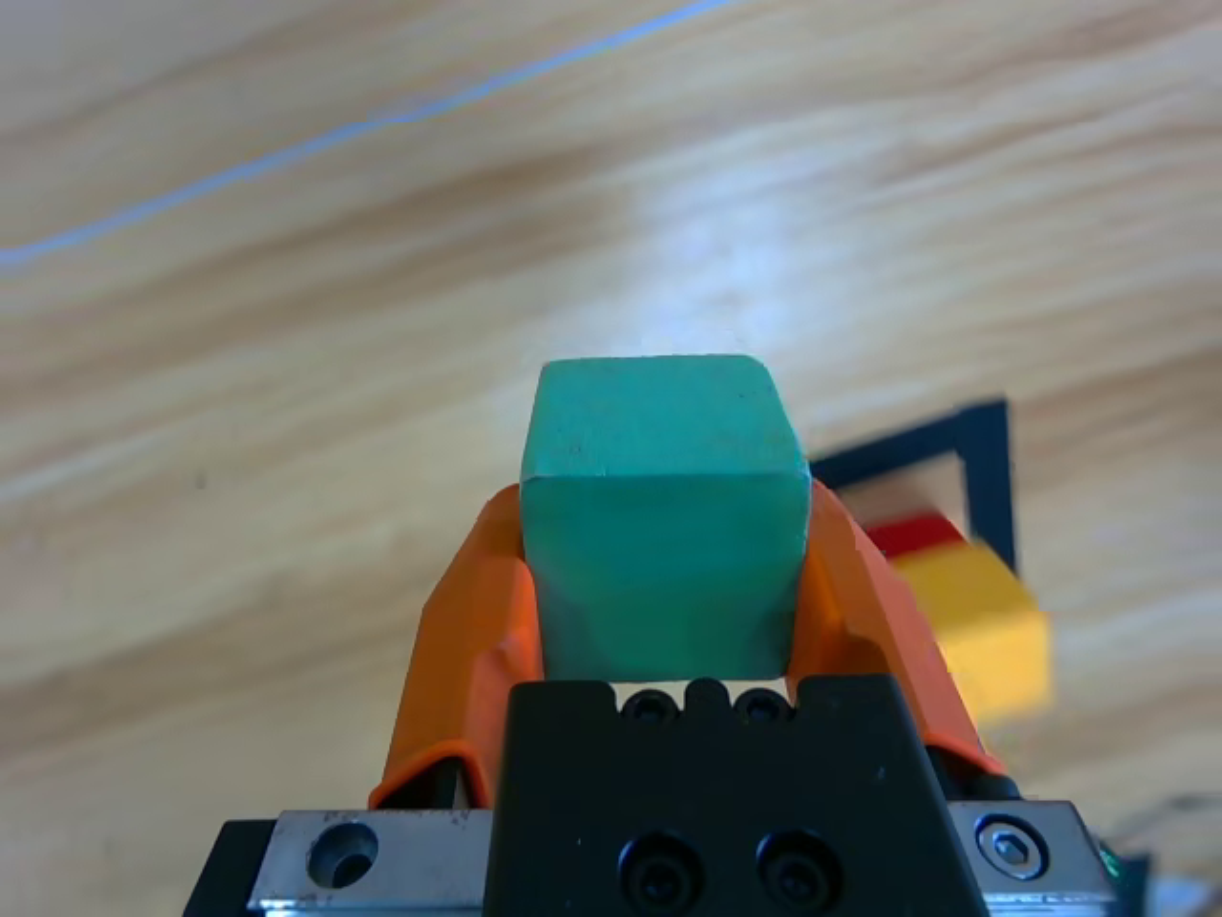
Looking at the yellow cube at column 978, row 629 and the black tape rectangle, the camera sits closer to the yellow cube.
